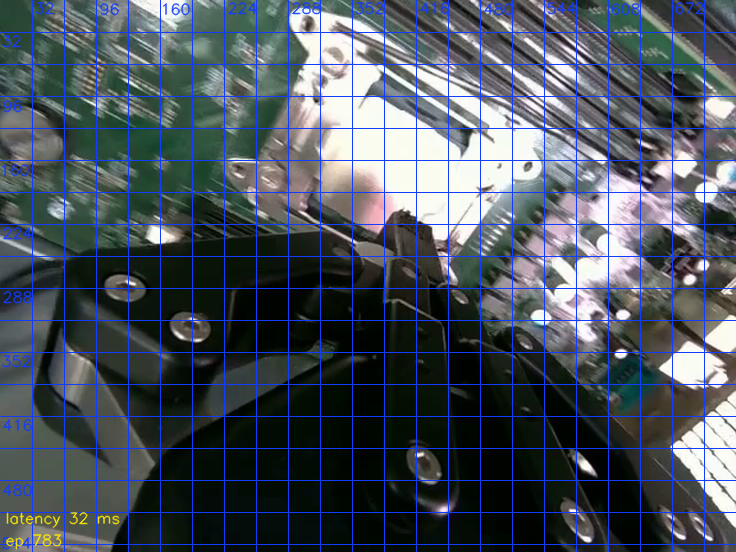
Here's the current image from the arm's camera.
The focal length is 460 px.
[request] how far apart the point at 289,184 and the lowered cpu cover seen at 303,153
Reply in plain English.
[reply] Just about 0.5 in.
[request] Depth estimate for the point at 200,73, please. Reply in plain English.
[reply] About 6.1 in.
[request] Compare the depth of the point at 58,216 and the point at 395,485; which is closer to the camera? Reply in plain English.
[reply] The point at 395,485 is nearer.
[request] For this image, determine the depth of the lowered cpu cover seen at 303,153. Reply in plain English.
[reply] 6.3 in, roughly.
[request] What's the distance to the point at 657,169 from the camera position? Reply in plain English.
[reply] It's 6.5 in away.
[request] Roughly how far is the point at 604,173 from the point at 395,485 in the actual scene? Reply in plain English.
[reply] It's about 6.3 in.
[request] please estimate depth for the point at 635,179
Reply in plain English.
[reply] Roughly 6.5 in.
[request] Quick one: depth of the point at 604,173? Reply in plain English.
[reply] Its depth is about 6.9 in.
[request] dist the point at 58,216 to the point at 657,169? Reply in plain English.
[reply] roughly 8.9 in
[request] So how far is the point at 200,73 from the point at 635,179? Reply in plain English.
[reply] Just about 6.2 in.
